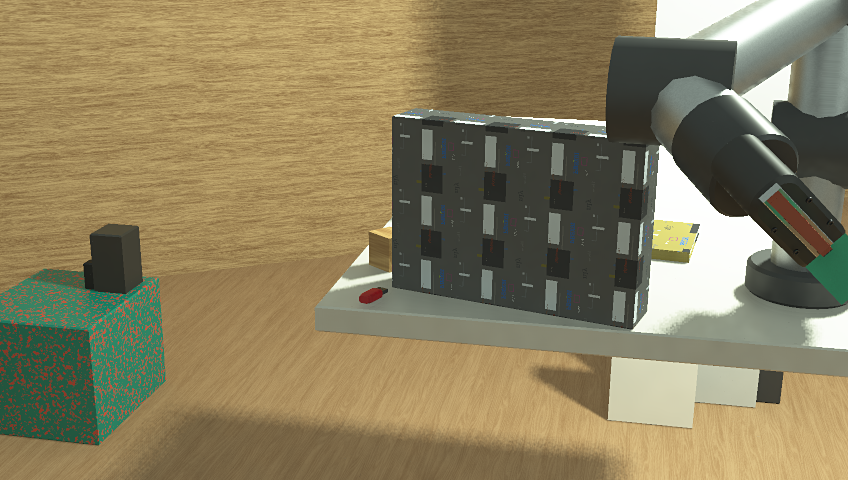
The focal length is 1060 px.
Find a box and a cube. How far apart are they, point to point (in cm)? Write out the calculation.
Box: at (523, 214), depth ≈ 111.0 cm
Cube: at (833, 269), depth ≈ 69.9 cm
Difference in the image plane ≈ 17.2 cm
Depth difference = 111.0 - 69.9 = 41.1 cm
Distance = sqrt(difference in the image plane^2 + depth difference^2) = sqrt(17.2^2 + 41.1^2) = 44.6 cm
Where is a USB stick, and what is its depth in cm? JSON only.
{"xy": [372, 295], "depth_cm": 115.5}
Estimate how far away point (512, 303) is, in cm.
114.3
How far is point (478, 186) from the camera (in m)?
1.12
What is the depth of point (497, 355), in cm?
319.7
